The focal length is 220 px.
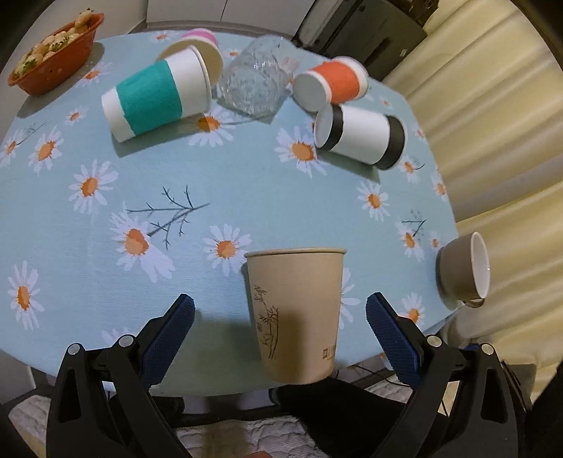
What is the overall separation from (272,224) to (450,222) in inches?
13.79

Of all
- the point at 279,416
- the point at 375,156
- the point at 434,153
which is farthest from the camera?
the point at 434,153

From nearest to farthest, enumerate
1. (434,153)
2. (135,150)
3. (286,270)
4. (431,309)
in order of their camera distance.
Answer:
(286,270)
(135,150)
(431,309)
(434,153)

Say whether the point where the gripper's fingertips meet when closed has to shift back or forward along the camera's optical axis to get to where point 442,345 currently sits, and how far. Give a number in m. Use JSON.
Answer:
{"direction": "back", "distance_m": 0.070}

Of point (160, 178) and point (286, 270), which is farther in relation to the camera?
point (160, 178)

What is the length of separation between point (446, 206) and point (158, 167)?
0.454 metres

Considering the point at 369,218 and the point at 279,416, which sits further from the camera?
the point at 279,416

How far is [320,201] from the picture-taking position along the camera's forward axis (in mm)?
215

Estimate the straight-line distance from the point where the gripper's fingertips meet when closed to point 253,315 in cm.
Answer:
4.9

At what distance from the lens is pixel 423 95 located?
70.3 cm

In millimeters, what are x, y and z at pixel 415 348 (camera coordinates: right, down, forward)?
(51, 43, 63)

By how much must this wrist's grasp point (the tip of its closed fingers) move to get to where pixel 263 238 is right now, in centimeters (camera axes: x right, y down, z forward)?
(-1.6, -3.2, 5.2)

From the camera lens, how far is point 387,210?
0.824 ft

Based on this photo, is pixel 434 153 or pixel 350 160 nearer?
pixel 350 160

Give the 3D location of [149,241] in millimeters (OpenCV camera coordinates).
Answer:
(-104, 5, 147)

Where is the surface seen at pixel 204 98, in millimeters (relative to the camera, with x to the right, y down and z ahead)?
(-67, -117, 152)

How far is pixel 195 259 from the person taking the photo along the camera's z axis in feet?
0.518

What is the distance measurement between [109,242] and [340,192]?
0.748ft

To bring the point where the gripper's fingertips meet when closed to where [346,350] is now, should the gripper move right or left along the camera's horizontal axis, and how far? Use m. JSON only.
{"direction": "right", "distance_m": 0.062}

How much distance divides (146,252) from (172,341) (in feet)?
0.295

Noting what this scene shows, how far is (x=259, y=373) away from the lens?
151 millimetres

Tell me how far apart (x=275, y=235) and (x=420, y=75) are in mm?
1140

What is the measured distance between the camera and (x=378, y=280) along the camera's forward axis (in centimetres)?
21.7

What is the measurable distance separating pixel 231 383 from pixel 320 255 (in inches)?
4.88

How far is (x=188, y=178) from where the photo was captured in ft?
0.563

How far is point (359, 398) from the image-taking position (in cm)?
29.0

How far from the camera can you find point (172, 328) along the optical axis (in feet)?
0.278
